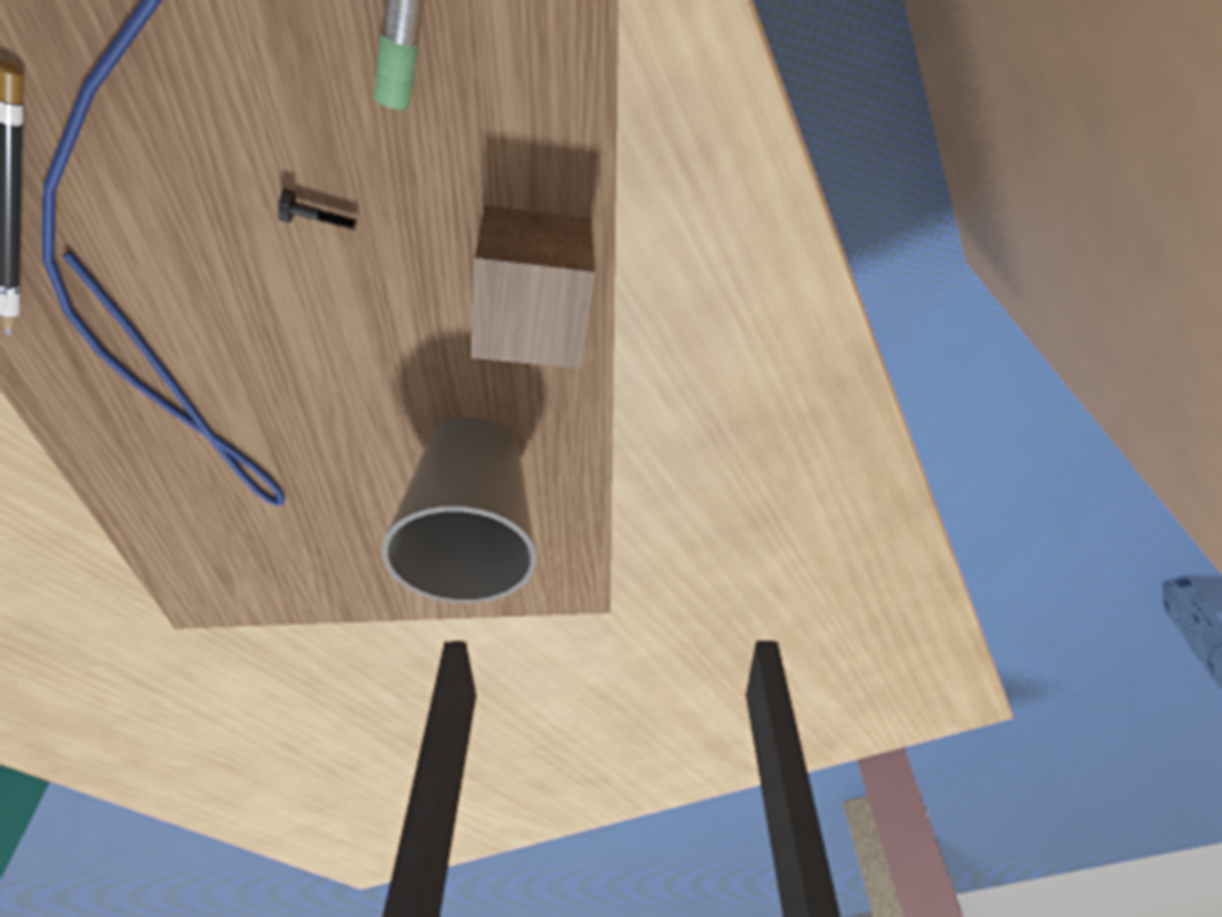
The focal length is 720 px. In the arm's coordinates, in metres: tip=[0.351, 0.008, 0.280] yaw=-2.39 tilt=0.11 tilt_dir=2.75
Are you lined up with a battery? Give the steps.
Battery: pixel (398, 52)
Spot straight below the gripper: (581, 113)
Gap right in the image ≈ -0.070 m
Gap up in the image ≈ 0.028 m
Image right, in the arm's axes = (cos(yaw), sin(yaw)) = (cos(-2.39), sin(-2.39)) = (-0.731, -0.683)
Image up, in the arm's axes = (-sin(yaw), cos(yaw)) = (0.683, -0.731)
Move = gap right × image right + gap up × image up = -0.070 × (-0.731, -0.683) + 0.028 × (0.683, -0.731) = (0.070, 0.027) m
Goal = tip + move = (0.351, 0.008) + (0.070, 0.027) = (0.421, 0.035) m
Distance to move = √(0.070² + 0.027²) = 0.075 m
Lined up (within 0.02 m)? 0.075 ≥ 0.02, so no
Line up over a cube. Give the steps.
Cube: pixel (531, 287)
Spot straight below the gripper: (581, 113)
Gap right in the image ≈ -0.023 m
Gap up in the image ≈ -0.054 m
Image right, in the arm's axes = (cos(yaw), sin(yaw)) = (cos(-2.39), sin(-2.39)) = (-0.731, -0.683)
Image up, in the arm's axes = (-sin(yaw), cos(yaw)) = (0.683, -0.731)
Move = gap right × image right + gap up × image up = -0.023 × (-0.731, -0.683) + (-0.054) × (0.683, -0.731) = (-0.020, 0.055) m
Goal = tip + move = (0.351, 0.008) + (-0.020, 0.055) = (0.331, 0.063) m
Distance to move = √((-0.020)² + 0.055²) = 0.059 m
Already lined up (within 0.02 m)? 0.059 ≥ 0.02, so no
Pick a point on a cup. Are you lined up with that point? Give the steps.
Cup: pixel (464, 541)
Spot straight below the gripper: (581, 113)
Gap right in the image ≈ -0.078 m
Gap up in the image ≈ -0.227 m
Image right, in the arm's axes = (cos(yaw), sin(yaw)) = (cos(-2.39), sin(-2.39)) = (-0.731, -0.683)
Image up, in the arm's axes = (-sin(yaw), cos(yaw)) = (0.683, -0.731)
Move = gap right × image right + gap up × image up = -0.078 × (-0.731, -0.683) + (-0.227) × (0.683, -0.731) = (-0.098, 0.219) m
Goal = tip + move = (0.351, 0.008) + (-0.098, 0.219) = (0.253, 0.227) m
Distance to move = √((-0.098)² + 0.219²) = 0.240 m
Lined up (within 0.02 m)? 0.240 ≥ 0.02, so no
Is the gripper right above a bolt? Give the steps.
Bolt: pixel (312, 213)
Spot straight below the gripper: (581, 113)
Gap right in the image ≈ -0.122 m
Gap up in the image ≈ -0.037 m
Image right, in the arm's axes = (cos(yaw), sin(yaw)) = (cos(-2.39), sin(-2.39)) = (-0.731, -0.683)
Image up, in the arm's axes = (-sin(yaw), cos(yaw)) = (0.683, -0.731)
Move = gap right × image right + gap up × image up = -0.122 × (-0.731, -0.683) + (-0.037) × (0.683, -0.731) = (0.064, 0.110) m
Goal = tip + move = (0.351, 0.008) + (0.064, 0.110) = (0.415, 0.118) m
Distance to move = √(0.064² + 0.110²) = 0.127 m
Lined up (within 0.02 m)? 0.127 ≥ 0.02, so no
